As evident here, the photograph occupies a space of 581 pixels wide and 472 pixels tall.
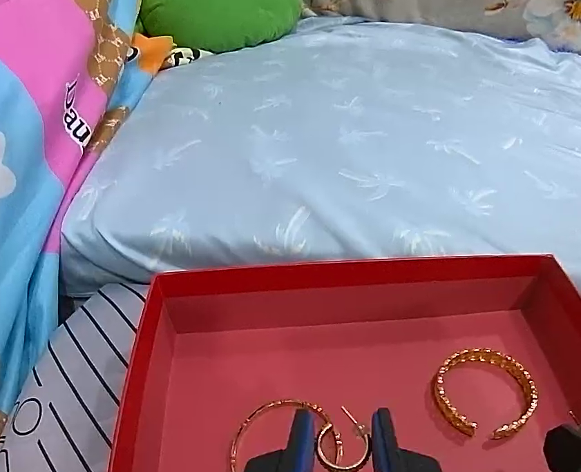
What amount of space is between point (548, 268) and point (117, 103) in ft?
1.543

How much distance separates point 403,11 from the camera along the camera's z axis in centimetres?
85.2

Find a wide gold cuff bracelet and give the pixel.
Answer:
[486, 393]

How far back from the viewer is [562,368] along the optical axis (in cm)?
20.4

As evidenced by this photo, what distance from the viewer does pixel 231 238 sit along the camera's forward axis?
0.274 meters

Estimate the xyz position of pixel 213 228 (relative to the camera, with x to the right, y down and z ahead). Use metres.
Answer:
(-0.051, -0.006, 0.280)

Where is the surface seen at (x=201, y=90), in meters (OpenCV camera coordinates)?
(-0.118, -0.192, 0.525)

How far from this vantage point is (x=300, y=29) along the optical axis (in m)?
0.851

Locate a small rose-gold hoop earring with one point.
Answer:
(334, 453)

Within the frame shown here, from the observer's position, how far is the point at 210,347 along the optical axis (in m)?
0.241

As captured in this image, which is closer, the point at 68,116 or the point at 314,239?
the point at 314,239

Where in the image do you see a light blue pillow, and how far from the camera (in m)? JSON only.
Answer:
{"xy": [445, 172], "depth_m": 0.335}

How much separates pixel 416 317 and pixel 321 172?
137 millimetres

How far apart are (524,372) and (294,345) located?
0.135m

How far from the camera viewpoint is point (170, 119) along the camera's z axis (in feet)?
1.456

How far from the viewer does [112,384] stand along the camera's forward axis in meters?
0.226

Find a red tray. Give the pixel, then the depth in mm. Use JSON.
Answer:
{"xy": [340, 300], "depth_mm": 241}

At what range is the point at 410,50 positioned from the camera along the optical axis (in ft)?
2.382

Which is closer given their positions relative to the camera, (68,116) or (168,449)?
(168,449)

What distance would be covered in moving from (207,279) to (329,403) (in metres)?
0.094

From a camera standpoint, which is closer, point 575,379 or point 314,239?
point 575,379

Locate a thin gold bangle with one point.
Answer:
(249,438)
